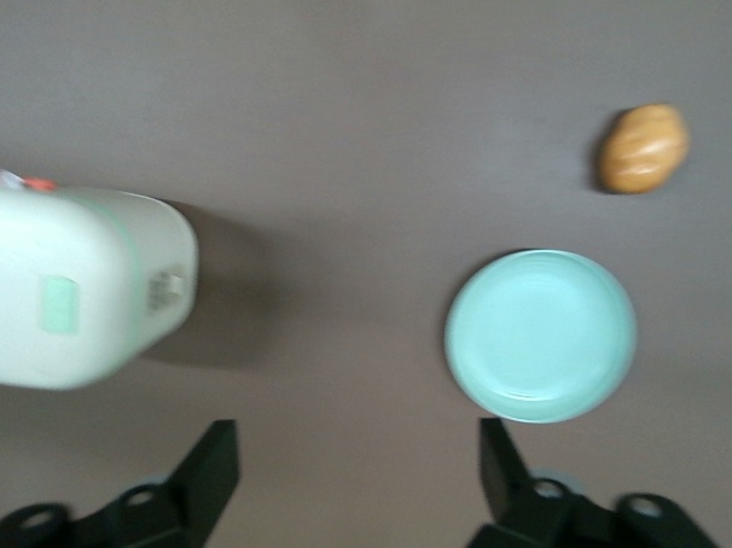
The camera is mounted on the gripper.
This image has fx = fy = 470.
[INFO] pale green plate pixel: 540,334
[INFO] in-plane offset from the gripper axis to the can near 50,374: No can visible.
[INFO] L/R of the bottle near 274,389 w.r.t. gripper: Not visible.
